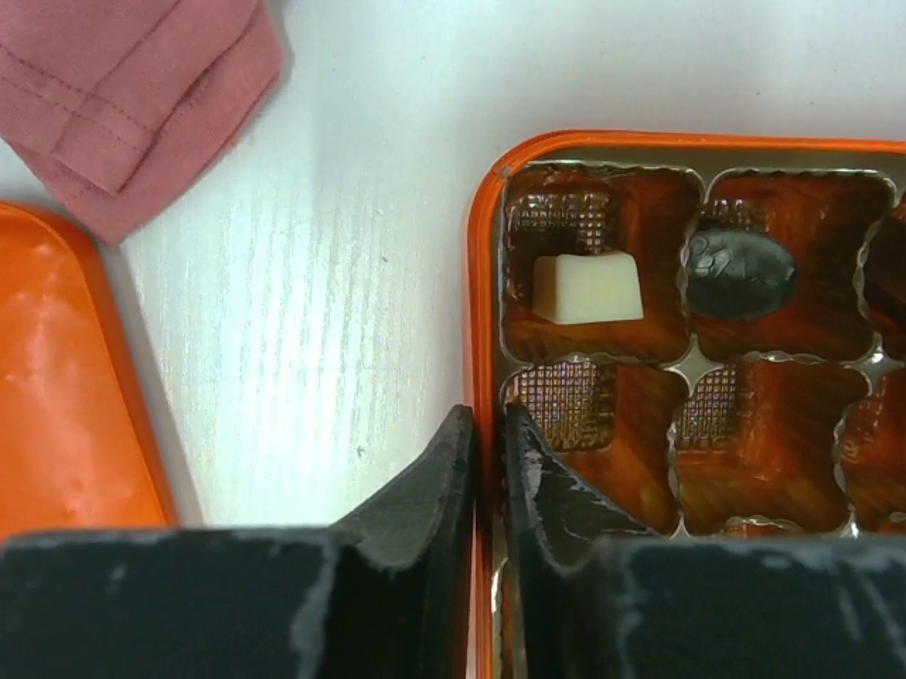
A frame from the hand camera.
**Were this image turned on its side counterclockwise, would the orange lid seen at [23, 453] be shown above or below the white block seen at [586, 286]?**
Below

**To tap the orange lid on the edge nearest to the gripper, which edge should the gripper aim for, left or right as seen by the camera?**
Right

